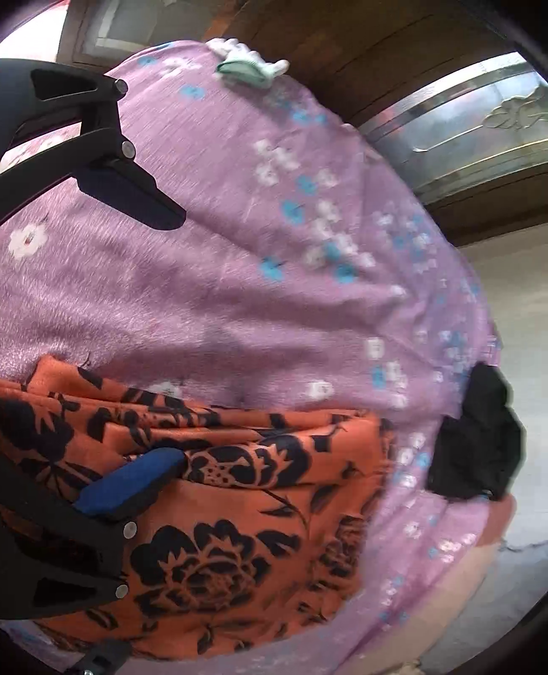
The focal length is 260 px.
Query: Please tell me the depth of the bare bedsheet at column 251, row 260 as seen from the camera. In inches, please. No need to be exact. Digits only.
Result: 6
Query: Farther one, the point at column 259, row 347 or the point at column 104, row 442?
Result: point at column 259, row 347
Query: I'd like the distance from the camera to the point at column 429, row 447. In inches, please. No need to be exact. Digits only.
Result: 11
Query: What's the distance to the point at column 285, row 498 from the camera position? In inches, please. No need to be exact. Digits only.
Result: 4
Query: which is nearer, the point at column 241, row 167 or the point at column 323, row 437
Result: point at column 323, row 437
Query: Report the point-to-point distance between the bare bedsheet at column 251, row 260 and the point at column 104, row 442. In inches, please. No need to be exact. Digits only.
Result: 5
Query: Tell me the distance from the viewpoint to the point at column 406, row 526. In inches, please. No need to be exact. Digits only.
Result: 10
